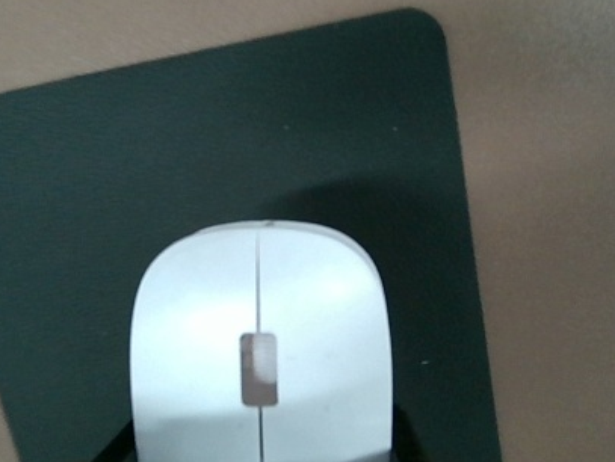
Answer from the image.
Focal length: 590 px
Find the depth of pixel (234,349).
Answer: Maybe 12.1 centimetres.
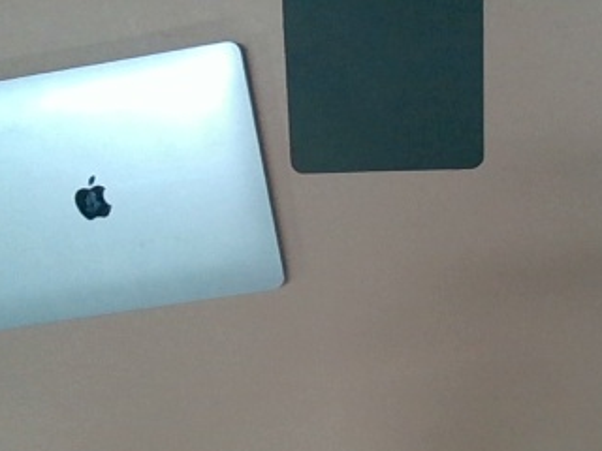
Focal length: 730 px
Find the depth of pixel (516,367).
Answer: Maybe 64.3 centimetres.
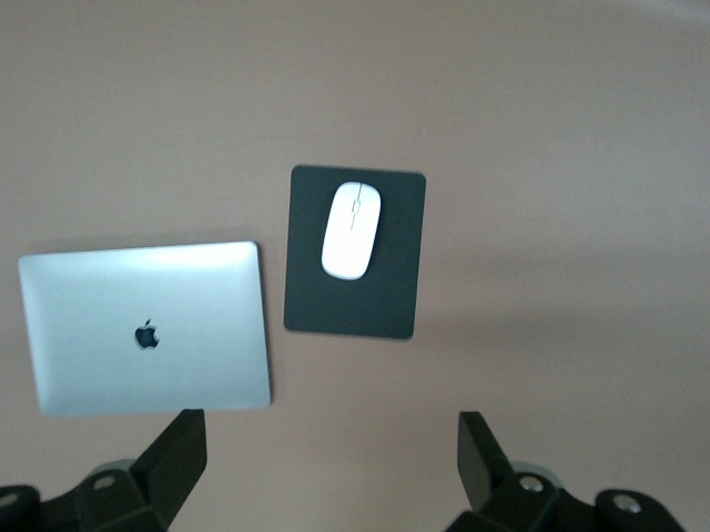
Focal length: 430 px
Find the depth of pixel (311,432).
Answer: Maybe 56.0 centimetres.
